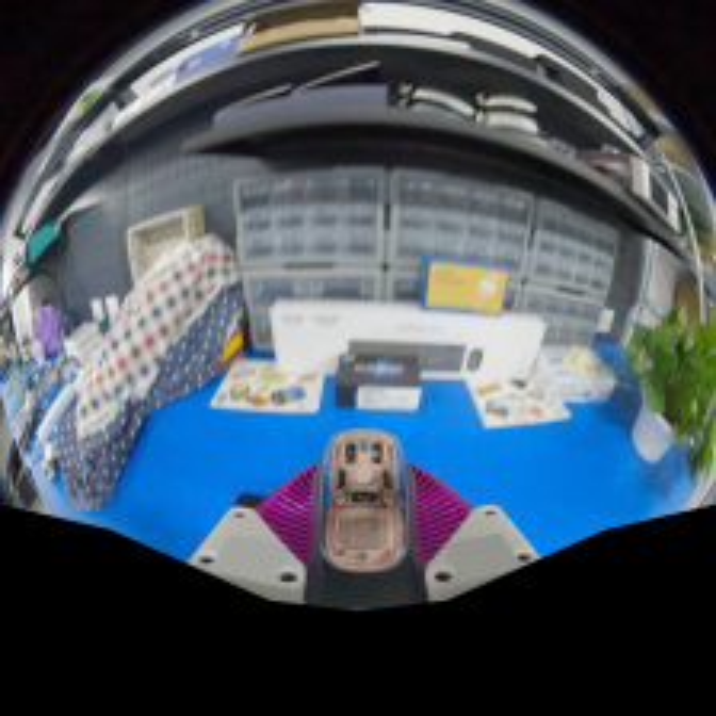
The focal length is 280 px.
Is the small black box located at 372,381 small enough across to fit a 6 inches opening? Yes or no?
Yes
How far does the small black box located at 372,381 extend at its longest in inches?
5.2 inches
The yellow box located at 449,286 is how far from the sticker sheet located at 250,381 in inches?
16.4 inches
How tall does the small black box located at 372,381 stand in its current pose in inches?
2.2 inches
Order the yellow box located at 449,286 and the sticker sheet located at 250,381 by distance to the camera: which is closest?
The yellow box
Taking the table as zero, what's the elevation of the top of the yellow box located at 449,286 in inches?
8.8 inches
